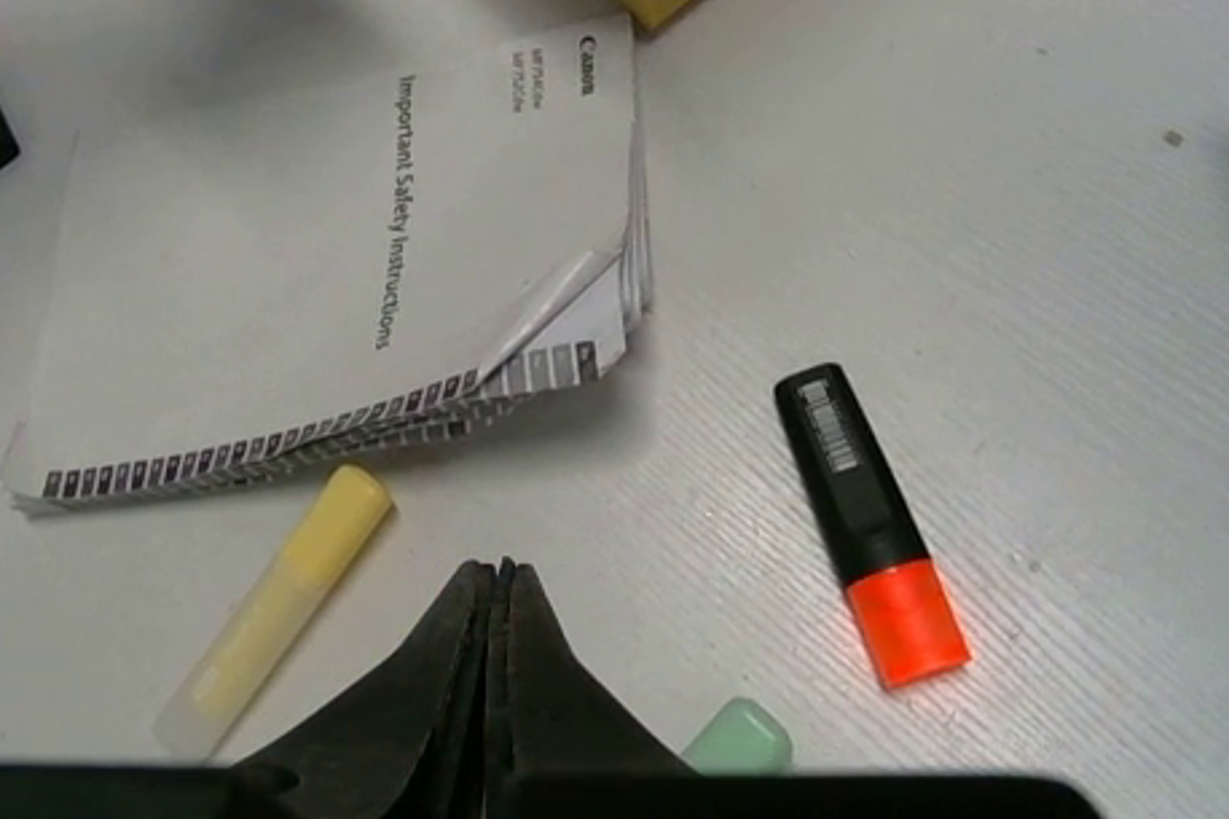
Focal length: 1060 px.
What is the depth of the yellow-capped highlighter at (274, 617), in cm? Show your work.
Physical span ≈ 2.3 cm
Opposite edges: (248, 598), (300, 636)
Span in pixels = sqrt((300 - 248)^2 + (636 - 598)^2) = 64 px
Depth = focal length * physical span / span in pixels = 1060 * 2.3 / 64 = 38.1 cm
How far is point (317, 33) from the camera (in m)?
0.465
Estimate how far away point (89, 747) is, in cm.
38.3
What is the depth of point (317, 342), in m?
0.397
